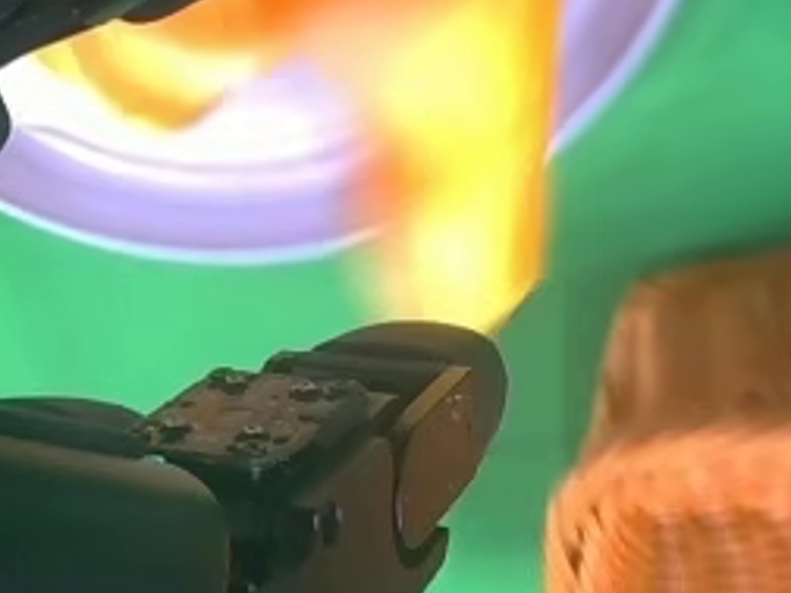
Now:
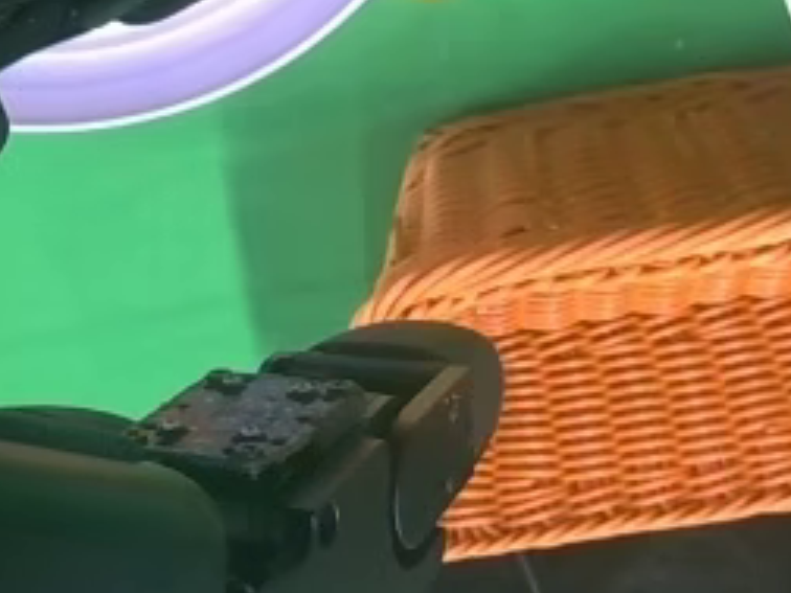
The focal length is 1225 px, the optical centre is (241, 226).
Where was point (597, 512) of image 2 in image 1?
out of view
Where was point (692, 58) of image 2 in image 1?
out of view
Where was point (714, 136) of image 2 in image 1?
out of view
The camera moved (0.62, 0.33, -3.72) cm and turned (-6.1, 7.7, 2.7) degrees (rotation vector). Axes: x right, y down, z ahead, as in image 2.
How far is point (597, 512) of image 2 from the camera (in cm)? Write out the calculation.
Match in image 1: out of view, so can't triangulate
Depth by eye ≈ 45.9 cm
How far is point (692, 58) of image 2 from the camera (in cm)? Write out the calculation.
Match in image 1: out of view, so can't triangulate
Depth by eye ≈ 38.8 cm
